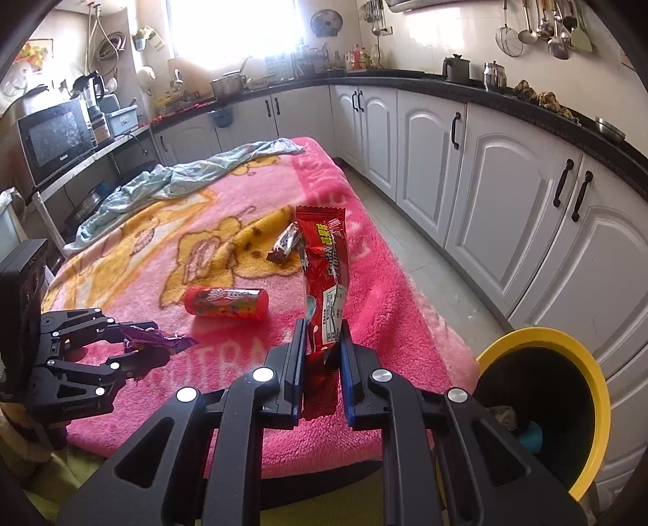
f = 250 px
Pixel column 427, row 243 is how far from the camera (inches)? 43.7 inches
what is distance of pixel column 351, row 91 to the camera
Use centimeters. 119.2 centimeters
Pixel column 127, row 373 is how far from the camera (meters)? 0.129 meters
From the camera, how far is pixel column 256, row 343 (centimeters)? 22.5 centimeters
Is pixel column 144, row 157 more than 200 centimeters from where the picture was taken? no
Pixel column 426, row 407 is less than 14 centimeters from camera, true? yes
